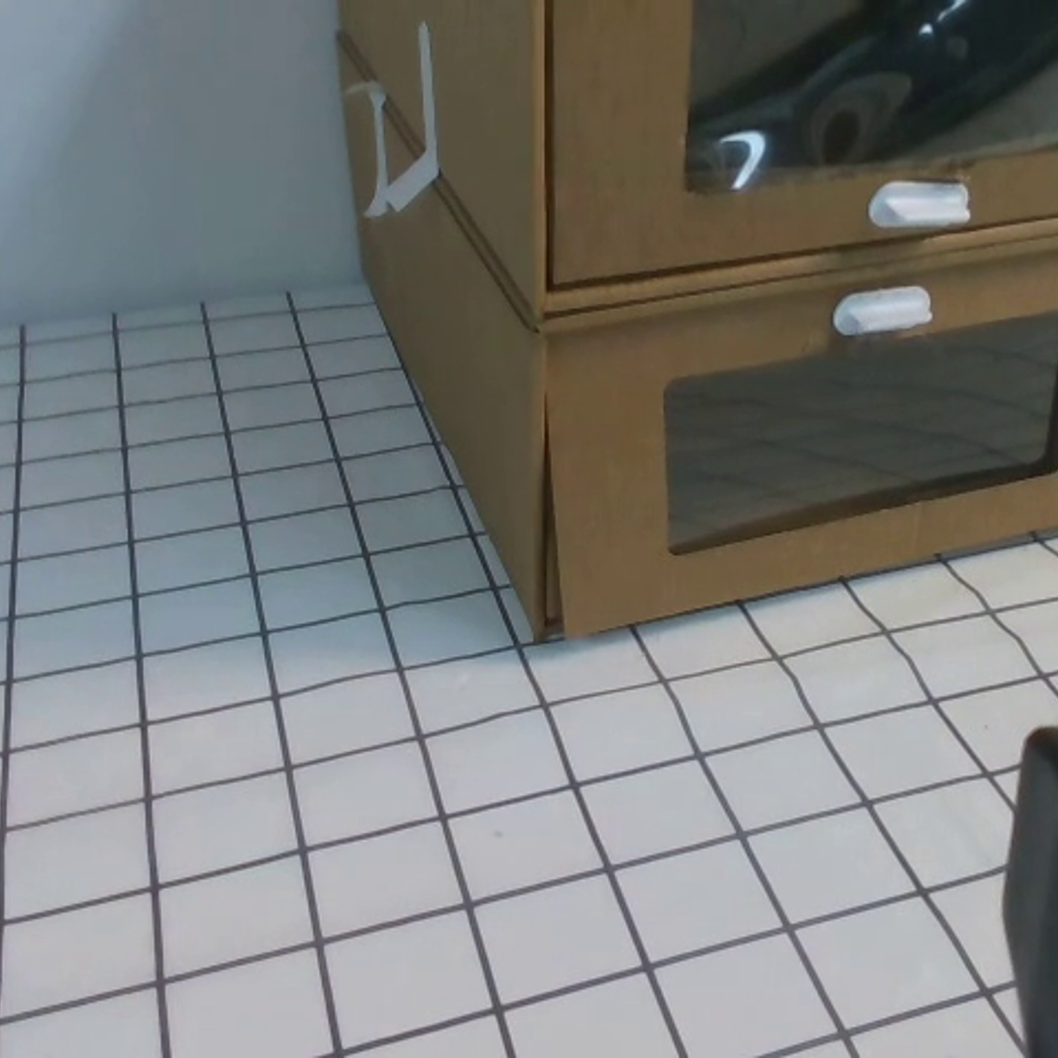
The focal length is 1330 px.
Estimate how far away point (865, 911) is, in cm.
42.8
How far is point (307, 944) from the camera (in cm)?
41.4
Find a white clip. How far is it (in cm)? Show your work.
Position in the image: (909, 203)
Opposite edges: (871, 204), (968, 204)
Span in the image = 968 - 871 = 97 px
True span ≈ 3.6 cm
Depth = focal length × true span / span in the image = 1330 × 3.6 / 97 = 49.4 cm
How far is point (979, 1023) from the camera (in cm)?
39.8
